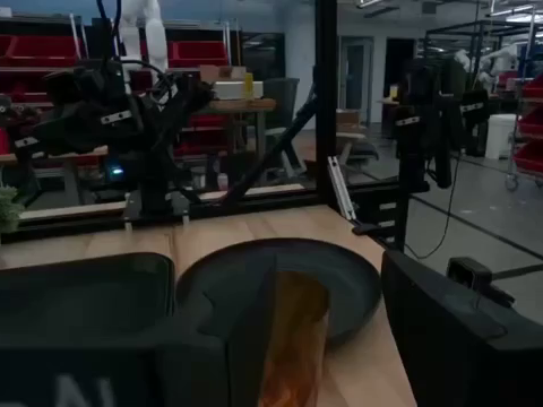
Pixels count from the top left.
If I'm looking through this camera, how far away is pixel (509, 274)? Roughly is fine. Say it as you would aloud. -> one hundred ninety-one centimetres
Which is the more distant of pixel (511, 231) and pixel (425, 360)? -> pixel (511, 231)
Please tell me the depth of pixel (358, 96) as seen from the camera. Roughly is fine. Say it as you would aloud. -> four hundred ninety-nine centimetres
